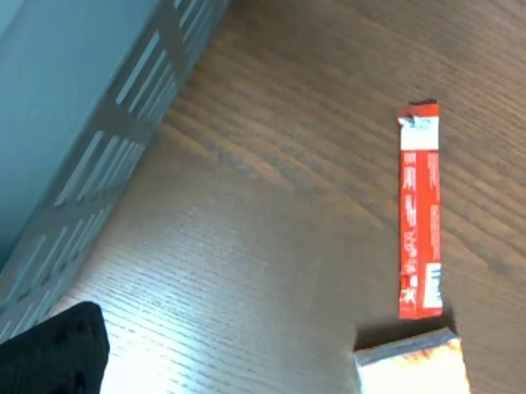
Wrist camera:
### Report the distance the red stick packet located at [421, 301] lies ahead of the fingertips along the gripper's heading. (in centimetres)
20.0cm.

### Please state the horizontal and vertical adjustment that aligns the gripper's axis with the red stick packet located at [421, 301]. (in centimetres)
Right by 7.1cm; down by 17.4cm.

